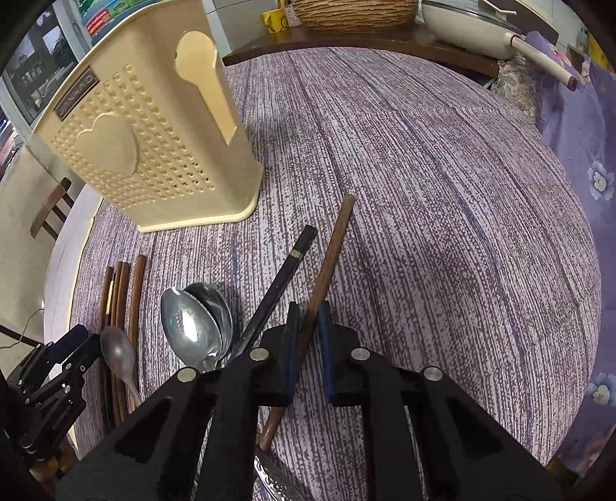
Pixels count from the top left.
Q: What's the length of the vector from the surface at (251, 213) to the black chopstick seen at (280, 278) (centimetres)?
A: About 6.0 cm
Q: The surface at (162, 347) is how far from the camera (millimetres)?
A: About 134 mm
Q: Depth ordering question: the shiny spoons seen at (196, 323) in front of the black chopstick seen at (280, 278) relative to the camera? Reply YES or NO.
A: YES
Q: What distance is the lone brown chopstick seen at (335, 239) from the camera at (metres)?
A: About 0.148 m
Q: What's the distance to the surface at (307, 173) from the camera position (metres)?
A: About 0.181 m
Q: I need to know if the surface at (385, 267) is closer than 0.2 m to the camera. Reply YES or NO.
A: YES
